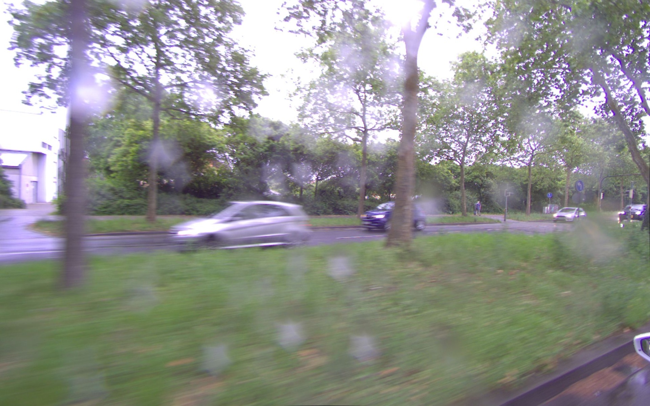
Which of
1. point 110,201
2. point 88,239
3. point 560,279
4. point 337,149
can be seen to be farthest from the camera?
point 337,149

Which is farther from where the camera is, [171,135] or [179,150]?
[179,150]

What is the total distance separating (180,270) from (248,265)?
181 centimetres

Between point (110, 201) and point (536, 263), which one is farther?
point (110, 201)

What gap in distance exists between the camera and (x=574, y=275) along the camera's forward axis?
576 cm

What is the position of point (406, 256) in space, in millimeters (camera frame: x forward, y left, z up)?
(6401, -1522, -952)

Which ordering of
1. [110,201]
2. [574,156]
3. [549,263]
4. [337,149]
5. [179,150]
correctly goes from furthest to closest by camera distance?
[574,156] → [337,149] → [179,150] → [110,201] → [549,263]

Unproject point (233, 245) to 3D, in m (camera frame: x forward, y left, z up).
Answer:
(10.06, 2.84, -1.15)

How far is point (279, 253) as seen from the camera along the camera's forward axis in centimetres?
774

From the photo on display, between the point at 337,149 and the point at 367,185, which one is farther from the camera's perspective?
the point at 367,185

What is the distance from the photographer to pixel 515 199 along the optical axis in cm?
4871

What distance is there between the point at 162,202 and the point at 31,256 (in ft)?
40.7

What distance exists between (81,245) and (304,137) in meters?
20.8

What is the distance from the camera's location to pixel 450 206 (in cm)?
3711

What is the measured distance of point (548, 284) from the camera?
506 cm

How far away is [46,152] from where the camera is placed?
43039 millimetres

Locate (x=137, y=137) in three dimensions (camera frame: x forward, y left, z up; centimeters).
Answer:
(2162, 1231, 421)

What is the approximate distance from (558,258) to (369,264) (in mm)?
3743

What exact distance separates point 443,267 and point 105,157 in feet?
91.7

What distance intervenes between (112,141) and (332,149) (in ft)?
54.8

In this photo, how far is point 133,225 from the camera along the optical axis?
15.3 metres

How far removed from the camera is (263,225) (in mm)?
10597

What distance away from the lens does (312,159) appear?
26.5 m
